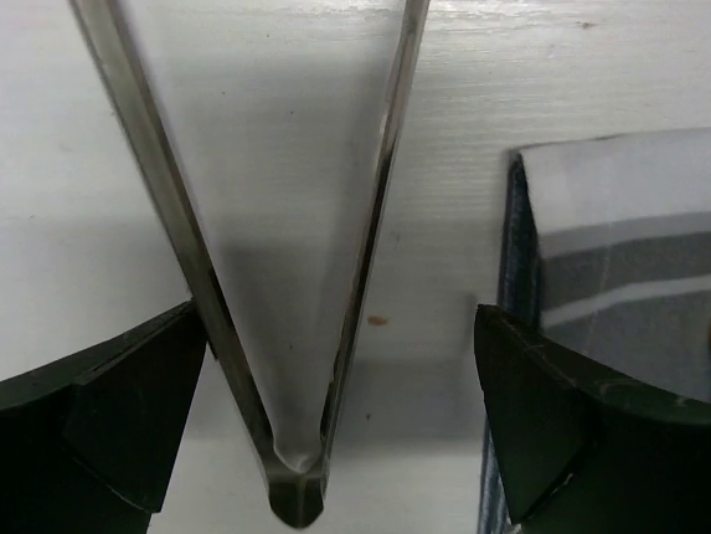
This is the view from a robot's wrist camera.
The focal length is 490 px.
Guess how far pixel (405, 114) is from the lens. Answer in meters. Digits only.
0.132

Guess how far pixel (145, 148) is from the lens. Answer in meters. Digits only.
0.137

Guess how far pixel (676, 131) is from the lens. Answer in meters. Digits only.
0.130

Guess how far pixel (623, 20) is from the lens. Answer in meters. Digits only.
0.121

